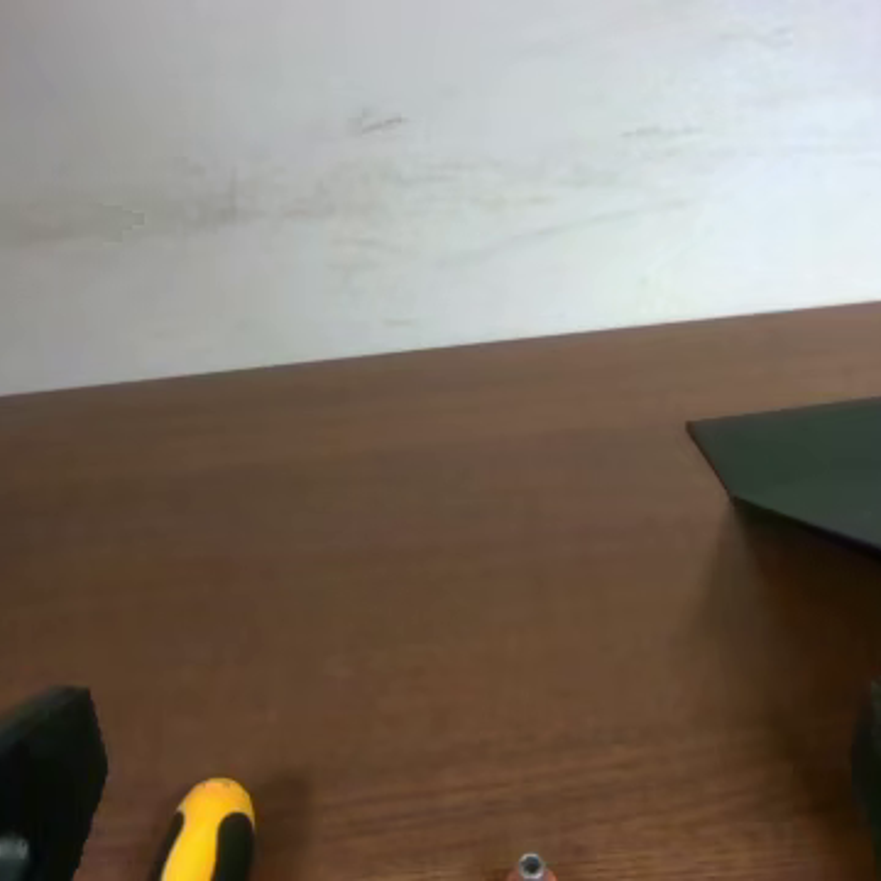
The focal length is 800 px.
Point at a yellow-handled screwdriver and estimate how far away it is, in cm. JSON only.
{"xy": [211, 843], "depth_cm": 23.7}
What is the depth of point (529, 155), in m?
0.572
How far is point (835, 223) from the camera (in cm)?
61.2
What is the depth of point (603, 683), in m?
0.319
